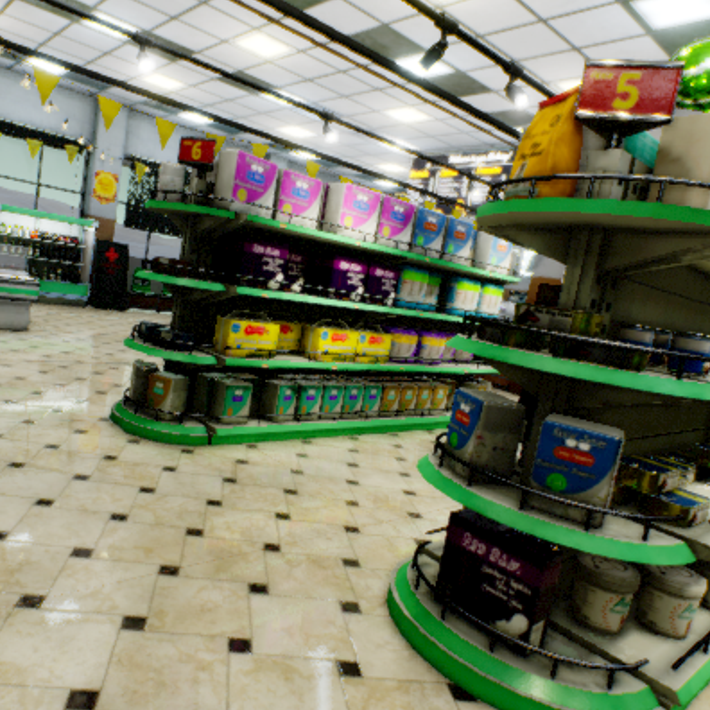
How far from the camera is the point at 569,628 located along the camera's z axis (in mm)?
2663

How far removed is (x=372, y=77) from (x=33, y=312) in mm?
7774

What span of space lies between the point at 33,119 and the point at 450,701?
14.5m

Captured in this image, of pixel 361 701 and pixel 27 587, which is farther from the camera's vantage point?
pixel 27 587

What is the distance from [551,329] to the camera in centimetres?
231

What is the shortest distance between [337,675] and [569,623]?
1.13m

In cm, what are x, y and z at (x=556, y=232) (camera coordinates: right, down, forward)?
(86, -54, 259)

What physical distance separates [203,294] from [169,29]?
635cm

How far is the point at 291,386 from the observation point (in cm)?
531

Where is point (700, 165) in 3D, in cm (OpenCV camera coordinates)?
(137, -76, 244)

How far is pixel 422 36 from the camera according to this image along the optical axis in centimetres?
794

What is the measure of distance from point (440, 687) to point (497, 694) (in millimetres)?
213

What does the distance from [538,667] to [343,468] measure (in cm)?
261

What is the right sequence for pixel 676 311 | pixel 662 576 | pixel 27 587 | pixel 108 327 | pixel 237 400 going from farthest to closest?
pixel 108 327, pixel 237 400, pixel 676 311, pixel 662 576, pixel 27 587

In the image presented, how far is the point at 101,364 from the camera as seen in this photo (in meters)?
7.12

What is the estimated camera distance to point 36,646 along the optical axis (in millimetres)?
2021

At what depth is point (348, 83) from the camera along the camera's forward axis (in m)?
10.1

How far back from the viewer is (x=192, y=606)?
2465 mm

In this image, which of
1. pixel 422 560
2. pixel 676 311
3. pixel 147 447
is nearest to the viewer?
pixel 422 560

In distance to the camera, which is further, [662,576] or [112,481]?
[112,481]

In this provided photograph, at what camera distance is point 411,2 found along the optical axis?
371 centimetres

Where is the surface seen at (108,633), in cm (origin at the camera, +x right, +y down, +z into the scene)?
(-97, 109, 218)

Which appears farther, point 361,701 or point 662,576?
point 662,576
